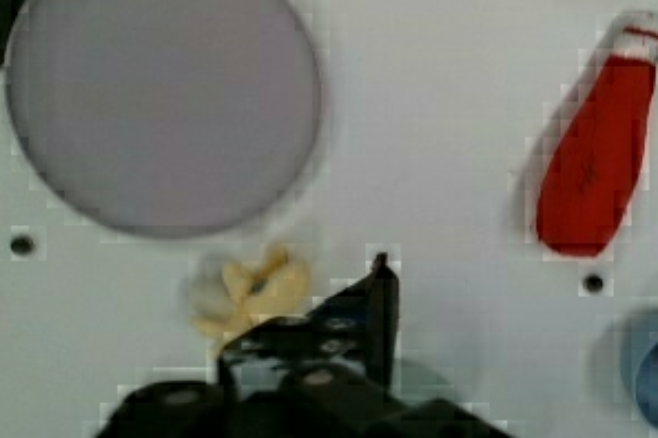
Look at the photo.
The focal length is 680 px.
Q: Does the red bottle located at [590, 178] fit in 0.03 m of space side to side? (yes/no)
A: No
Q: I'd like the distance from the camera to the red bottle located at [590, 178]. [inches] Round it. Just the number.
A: 20
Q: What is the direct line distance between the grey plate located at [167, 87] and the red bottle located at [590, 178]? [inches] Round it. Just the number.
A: 13
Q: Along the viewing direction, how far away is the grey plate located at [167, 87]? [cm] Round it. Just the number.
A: 53
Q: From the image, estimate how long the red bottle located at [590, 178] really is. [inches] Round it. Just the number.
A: 8
